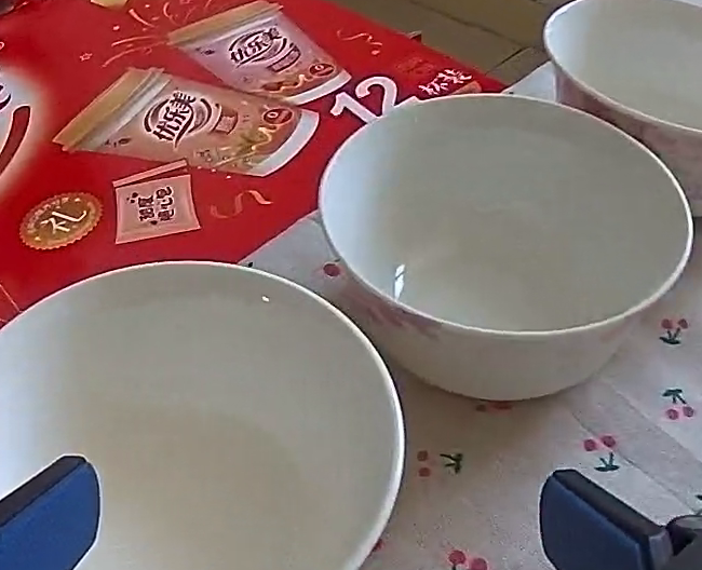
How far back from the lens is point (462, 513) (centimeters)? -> Roughly 21.5 cm.
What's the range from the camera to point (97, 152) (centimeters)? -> Roughly 38.8 cm.
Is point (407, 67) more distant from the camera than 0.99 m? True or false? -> False.
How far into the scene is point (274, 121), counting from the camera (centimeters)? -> Roughly 39.5 cm.
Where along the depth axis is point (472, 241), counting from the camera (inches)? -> Roughly 10.8 in.
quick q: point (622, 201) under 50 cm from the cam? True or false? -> True.
